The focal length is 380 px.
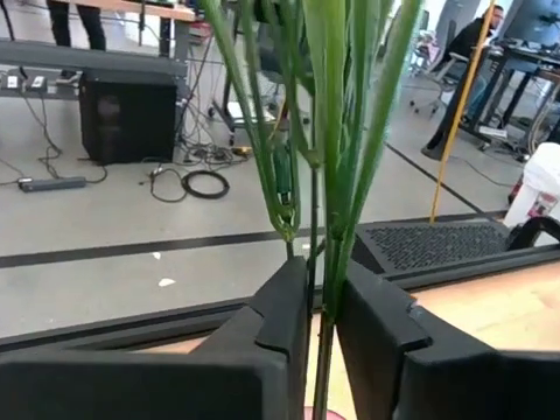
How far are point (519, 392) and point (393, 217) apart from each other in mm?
2473

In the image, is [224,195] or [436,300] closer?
[436,300]

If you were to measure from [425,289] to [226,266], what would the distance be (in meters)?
1.345

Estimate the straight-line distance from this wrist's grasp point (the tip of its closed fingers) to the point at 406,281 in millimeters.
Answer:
342

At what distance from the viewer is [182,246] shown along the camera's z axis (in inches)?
69.22

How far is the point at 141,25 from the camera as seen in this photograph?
2.159 m

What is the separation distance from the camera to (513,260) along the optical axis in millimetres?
508

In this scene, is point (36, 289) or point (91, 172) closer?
point (36, 289)

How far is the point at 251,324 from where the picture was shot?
6.7 cm

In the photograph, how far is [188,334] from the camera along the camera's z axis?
320 millimetres

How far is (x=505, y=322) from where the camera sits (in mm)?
416

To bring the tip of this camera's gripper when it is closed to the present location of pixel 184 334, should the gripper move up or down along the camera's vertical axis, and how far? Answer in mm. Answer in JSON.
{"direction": "down", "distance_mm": 85}

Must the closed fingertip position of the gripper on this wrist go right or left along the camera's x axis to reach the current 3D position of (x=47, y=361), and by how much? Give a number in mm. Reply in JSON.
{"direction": "left", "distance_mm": 33}

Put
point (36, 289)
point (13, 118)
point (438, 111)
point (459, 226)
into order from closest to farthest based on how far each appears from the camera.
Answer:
1. point (459, 226)
2. point (36, 289)
3. point (13, 118)
4. point (438, 111)

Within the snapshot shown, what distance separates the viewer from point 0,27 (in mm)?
2241

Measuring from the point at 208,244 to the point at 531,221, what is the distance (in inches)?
56.04

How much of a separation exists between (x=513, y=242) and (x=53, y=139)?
2.576 metres

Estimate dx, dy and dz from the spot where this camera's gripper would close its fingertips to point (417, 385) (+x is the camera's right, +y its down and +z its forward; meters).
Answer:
(0.008, 0.004, -0.057)

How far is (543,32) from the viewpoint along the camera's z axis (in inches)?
142.75

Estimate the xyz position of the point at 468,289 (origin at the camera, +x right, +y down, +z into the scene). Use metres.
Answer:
(0.228, 0.097, 0.452)

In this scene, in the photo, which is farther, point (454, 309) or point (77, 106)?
point (77, 106)

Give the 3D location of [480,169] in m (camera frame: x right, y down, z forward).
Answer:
(1.854, -0.373, 3.478)

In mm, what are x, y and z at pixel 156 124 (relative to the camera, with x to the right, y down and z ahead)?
(-724, -504, 2230)

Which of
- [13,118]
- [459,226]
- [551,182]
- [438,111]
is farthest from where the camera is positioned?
[438,111]

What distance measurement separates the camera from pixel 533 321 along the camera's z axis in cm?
42.7

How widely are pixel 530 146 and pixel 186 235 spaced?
397.5 centimetres

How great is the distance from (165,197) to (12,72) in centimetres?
122.9
